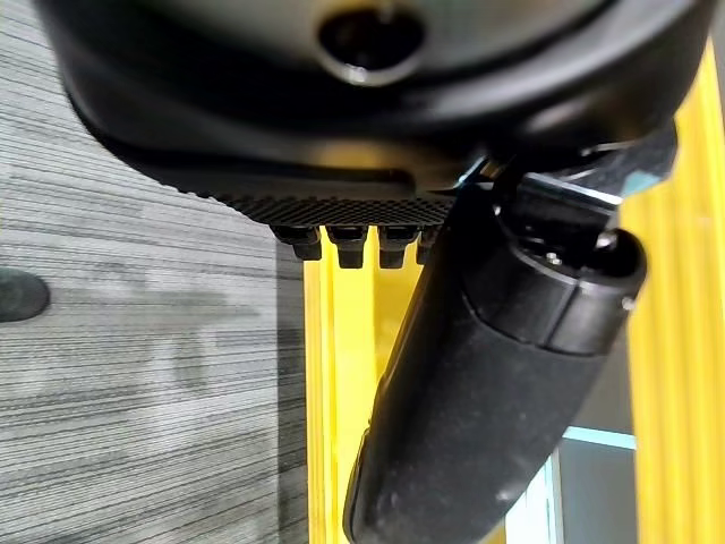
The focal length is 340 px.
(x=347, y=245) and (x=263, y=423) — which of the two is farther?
(x=263, y=423)

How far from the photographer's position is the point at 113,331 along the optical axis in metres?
0.50

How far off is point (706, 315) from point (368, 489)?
0.781 feet

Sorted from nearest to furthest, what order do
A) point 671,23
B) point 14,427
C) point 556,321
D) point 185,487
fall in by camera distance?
point 671,23, point 556,321, point 14,427, point 185,487

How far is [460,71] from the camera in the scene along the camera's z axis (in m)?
0.05

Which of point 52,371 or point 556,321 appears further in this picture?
point 52,371

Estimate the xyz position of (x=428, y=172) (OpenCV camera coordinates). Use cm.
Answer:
(0.9, -2.1, 6.4)

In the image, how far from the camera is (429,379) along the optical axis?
0.07 metres

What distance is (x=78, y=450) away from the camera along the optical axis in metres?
0.47

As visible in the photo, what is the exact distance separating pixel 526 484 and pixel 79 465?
0.62 meters

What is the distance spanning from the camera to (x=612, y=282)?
6.1cm

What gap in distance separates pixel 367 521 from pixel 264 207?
8.6cm

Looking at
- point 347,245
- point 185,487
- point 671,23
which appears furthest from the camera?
point 185,487

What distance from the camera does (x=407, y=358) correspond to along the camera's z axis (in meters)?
0.08

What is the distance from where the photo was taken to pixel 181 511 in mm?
537

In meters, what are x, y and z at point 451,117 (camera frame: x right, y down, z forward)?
(0.011, -0.026, 0.054)

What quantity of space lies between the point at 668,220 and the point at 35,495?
735 millimetres

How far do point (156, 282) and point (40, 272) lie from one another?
0.13m

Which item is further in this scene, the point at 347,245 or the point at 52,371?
the point at 52,371

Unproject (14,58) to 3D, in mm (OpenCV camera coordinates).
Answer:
(-497, -308, 444)

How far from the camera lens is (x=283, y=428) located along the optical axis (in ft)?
2.15

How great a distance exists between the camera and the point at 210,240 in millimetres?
591

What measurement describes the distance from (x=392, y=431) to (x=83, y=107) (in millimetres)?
85
